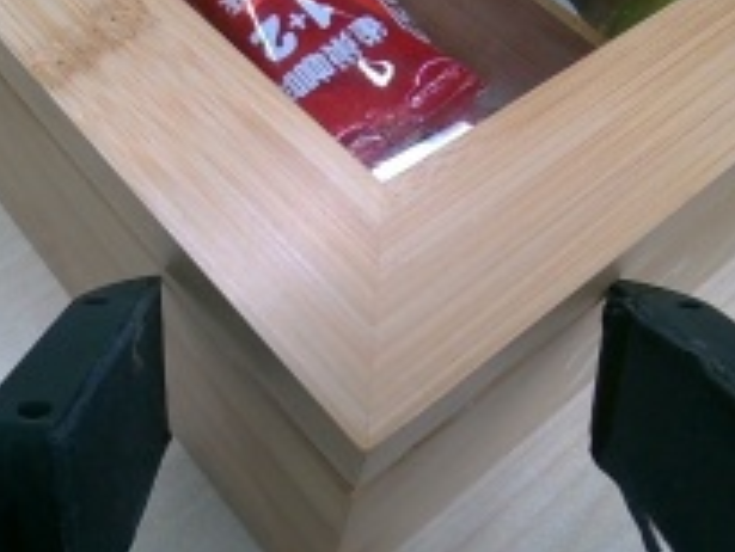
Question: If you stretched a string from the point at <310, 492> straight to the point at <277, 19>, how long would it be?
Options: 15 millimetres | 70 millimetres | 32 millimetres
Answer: 70 millimetres

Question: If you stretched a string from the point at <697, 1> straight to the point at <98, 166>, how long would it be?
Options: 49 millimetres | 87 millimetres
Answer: 87 millimetres

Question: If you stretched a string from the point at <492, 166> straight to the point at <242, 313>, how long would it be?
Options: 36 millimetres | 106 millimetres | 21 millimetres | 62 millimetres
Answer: 36 millimetres

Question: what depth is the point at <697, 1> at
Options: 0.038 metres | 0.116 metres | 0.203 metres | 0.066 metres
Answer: 0.116 metres

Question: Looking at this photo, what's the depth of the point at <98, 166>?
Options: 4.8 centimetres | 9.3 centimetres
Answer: 9.3 centimetres

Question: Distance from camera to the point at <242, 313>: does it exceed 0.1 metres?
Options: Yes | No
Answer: No

